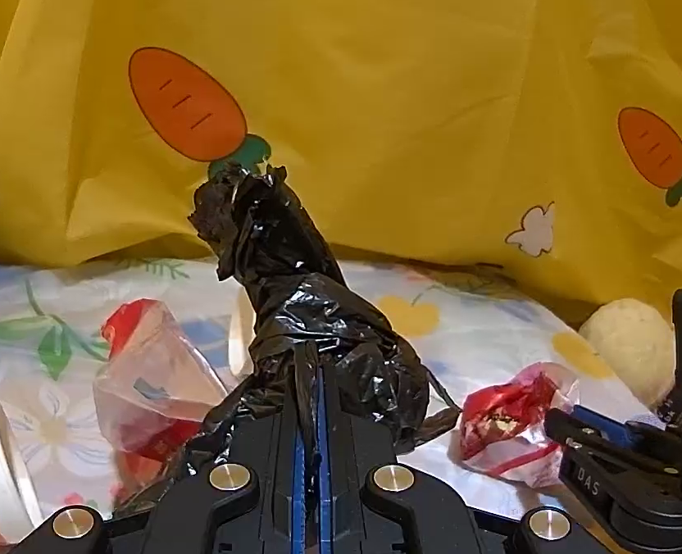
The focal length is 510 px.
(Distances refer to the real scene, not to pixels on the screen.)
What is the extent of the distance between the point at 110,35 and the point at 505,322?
444mm

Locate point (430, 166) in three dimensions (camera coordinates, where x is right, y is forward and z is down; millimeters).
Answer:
(82, 439, -99)

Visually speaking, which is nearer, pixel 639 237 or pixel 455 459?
pixel 455 459

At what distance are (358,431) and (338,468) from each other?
0.040ft

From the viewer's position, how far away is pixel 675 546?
137 mm

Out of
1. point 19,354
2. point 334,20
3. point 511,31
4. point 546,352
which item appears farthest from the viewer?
point 546,352

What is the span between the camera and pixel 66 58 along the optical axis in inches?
11.70

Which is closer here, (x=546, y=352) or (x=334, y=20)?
(x=334, y=20)

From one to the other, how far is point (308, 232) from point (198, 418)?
7.5 cm

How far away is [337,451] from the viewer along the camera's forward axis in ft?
0.294

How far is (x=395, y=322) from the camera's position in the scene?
0.458 meters

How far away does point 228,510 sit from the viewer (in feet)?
0.237

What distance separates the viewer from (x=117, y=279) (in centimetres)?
41.2

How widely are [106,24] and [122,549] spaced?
38.8cm

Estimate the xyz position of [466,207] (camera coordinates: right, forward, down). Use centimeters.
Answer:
(11.9, 46.0, -6.5)

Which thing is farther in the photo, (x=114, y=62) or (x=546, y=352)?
(x=546, y=352)

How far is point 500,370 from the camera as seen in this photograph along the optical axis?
1.343ft

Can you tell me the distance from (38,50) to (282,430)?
0.346 metres

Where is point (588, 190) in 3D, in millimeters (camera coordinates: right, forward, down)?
(296, 536, -100)

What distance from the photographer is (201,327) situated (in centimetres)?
39.2

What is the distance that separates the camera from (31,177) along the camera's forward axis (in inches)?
13.27

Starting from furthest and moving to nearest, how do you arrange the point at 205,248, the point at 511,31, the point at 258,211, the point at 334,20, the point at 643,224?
the point at 643,224
the point at 205,248
the point at 334,20
the point at 511,31
the point at 258,211

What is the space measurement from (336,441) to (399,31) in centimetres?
37.7
